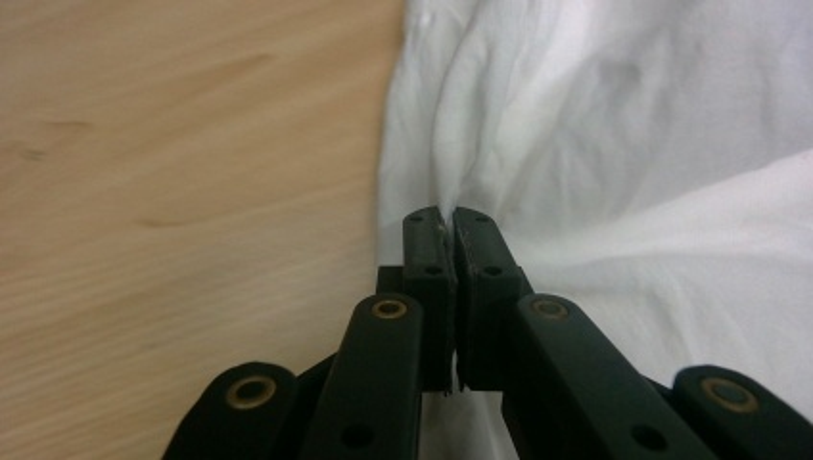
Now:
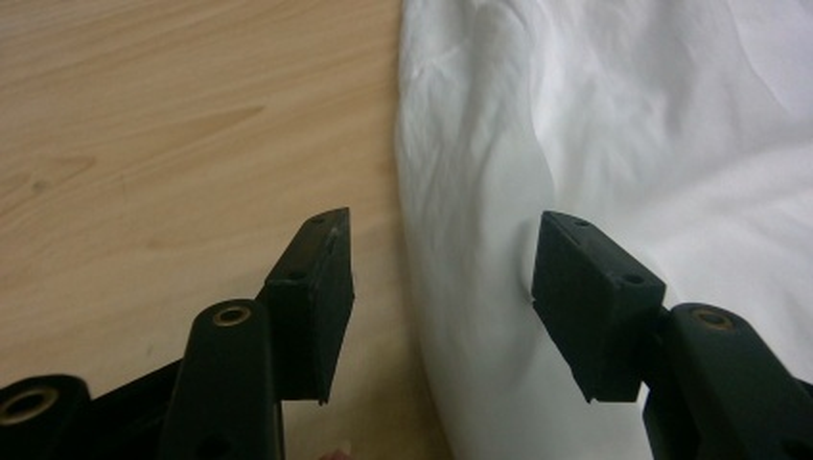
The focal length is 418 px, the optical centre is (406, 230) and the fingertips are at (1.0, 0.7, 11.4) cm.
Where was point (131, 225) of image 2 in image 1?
[126, 199]
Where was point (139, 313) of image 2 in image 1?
[136, 301]
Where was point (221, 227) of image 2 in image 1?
[221, 201]
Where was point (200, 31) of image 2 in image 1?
out of view
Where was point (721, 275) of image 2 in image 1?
out of view
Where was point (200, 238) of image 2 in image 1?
[199, 215]
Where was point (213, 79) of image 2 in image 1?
[214, 22]
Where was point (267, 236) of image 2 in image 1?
[271, 213]
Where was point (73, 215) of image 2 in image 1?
[66, 188]
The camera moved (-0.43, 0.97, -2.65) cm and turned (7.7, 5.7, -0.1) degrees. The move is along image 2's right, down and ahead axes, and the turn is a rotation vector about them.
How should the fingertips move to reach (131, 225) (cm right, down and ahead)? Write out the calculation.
In image 1: (126, 199)
Lens distortion: small
Corrected for the turn = (126, 199) rotated by (-7.7, -5.7, 0.1) degrees = (62, 255)
Disparity in x = 62 - 131 = -69 px
Pixels from centre = 62 - 406 = -344 px
Depth = (focal length × move right - pixels from centre × move ahead) / disparity = (418 × (-0.43) - (-344) × (-2.65)) / (-69) = (-179.74 - 911.6) / (-69) = -1091.34 / (-69) = 15.8 cm
Right of the camera = (x - centre x) × depth / focal length = (131 - 406) × 15.8 / 418 = -10.4 cm
Down from the camera = (y - centre y) × depth / focal length = (225 - 230) × 15.8 / 418 = -0.2 cm
Offset = (right, down, depth) - fingertips = (-10.4, -0.2, 15.8) - (1.0, 0.7, 11.4) = (-11.4, -0.9, 4.4) cm
Between the fingers? no
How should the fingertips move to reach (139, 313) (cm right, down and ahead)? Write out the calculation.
In image 1: (136, 301)
Lens distortion: small
Corrected for the turn = (136, 301) rotated by (-7.7, -5.7, 0.1) degrees = (62, 368)
Disparity in x = 62 - 139 = -77 px
Pixels from centre = 62 - 406 = -344 px
Depth = (focal length × move right - pixels from centre × move ahead) / disparity = (418 × (-0.43) - (-344) × (-2.65)) / (-77) = (-179.74 - 911.6) / (-77) = -1091.34 / (-77) = 14.2 cm
Right of the camera ≈ -9.2 cm
Down from the camera ≈ 2.9 cm
Offset = (right, down, depth) - fingertips = (-9.2, 2.9, 14.2) - (1.0, 0.7, 11.4) = (-10.2, 2.2, 2.8) cm
Between the fingers? no
